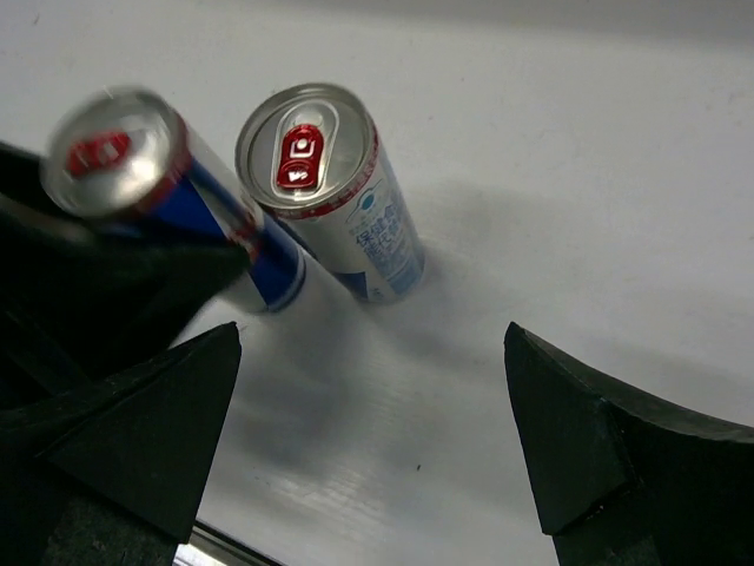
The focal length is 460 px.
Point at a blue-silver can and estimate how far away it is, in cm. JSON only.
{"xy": [126, 164], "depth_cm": 15.7}
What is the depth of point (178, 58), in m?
0.380
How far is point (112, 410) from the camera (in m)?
0.083
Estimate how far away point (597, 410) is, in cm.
8.3
